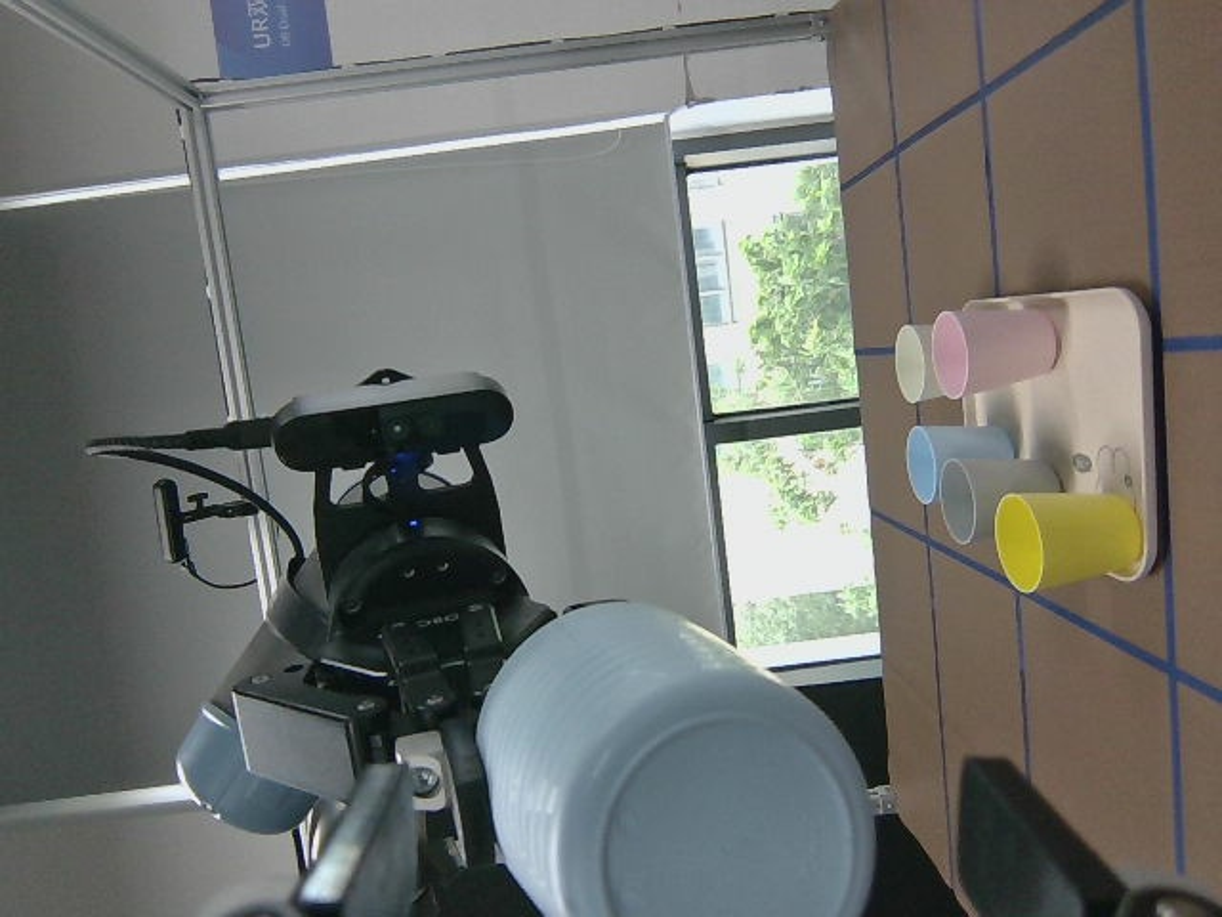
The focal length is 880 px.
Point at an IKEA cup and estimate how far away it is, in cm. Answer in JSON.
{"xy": [930, 444], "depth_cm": 87.1}
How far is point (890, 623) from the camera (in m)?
1.341
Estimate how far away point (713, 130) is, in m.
2.310
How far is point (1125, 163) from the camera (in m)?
0.626
